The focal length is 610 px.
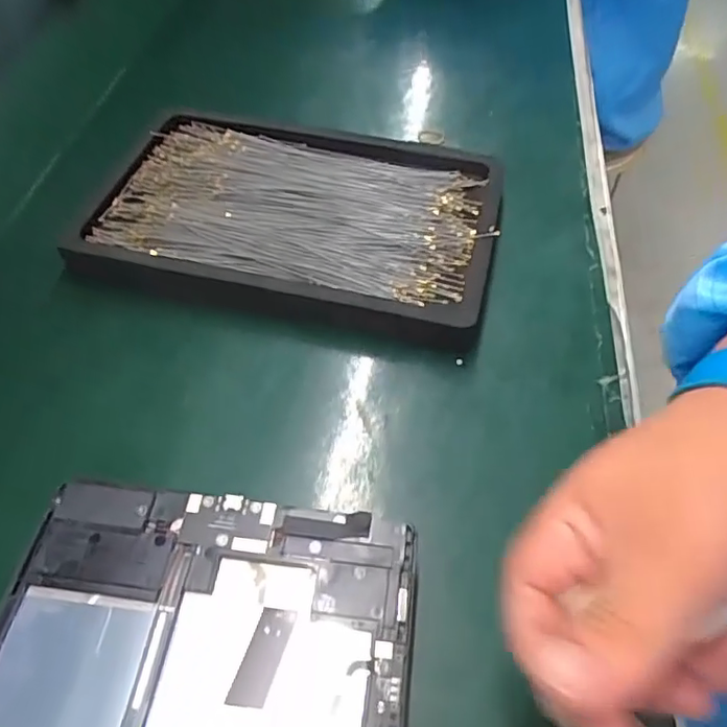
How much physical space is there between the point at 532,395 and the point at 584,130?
0.250 m

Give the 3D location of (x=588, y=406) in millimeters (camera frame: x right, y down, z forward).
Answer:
(115, 22, 313)

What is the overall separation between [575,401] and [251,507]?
17.2cm

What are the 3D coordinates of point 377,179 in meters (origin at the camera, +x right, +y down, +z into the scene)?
(0.009, -0.118, 0.394)

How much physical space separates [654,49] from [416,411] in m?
0.731

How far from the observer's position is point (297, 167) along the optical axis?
395 mm

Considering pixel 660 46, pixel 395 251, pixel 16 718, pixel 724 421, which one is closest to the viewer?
pixel 724 421

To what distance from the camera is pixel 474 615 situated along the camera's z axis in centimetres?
25.1

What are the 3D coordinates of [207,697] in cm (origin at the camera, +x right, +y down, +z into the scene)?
(-5.4, 11.5, 21.0)

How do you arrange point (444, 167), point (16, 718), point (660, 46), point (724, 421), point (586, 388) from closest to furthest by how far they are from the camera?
point (724, 421), point (16, 718), point (586, 388), point (444, 167), point (660, 46)

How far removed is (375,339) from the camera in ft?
1.104

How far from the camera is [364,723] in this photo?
206 millimetres

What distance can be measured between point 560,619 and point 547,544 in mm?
20

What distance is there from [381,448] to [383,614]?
8.7 cm

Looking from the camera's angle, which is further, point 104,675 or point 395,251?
point 395,251

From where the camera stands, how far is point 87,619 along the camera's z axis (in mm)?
227

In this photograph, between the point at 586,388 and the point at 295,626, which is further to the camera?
the point at 586,388

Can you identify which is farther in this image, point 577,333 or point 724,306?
point 577,333

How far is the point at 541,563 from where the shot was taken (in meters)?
0.177

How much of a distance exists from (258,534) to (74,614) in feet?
0.238

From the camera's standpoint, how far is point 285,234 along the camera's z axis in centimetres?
35.9

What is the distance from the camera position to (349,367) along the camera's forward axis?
12.86 inches

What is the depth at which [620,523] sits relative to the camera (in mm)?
169
